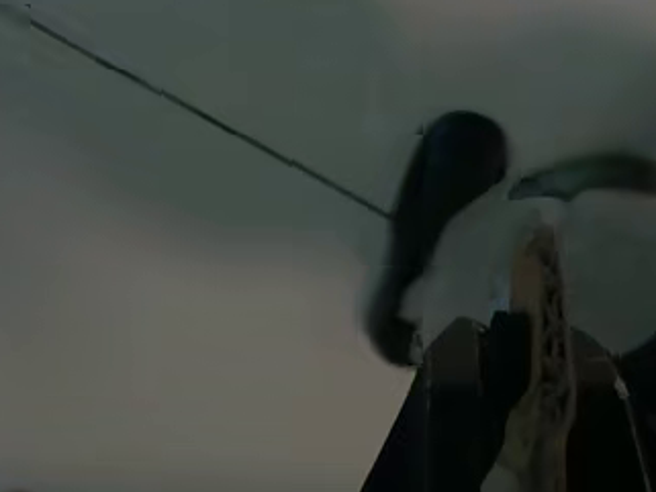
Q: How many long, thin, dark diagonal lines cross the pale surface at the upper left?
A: just one
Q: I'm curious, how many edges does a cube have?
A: A cube has twelve edges.
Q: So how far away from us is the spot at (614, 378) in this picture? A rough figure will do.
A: 3 in
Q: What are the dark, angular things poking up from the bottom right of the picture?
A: the gripper's fingers
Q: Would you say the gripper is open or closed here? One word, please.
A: Open
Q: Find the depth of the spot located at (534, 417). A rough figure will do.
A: 3 in
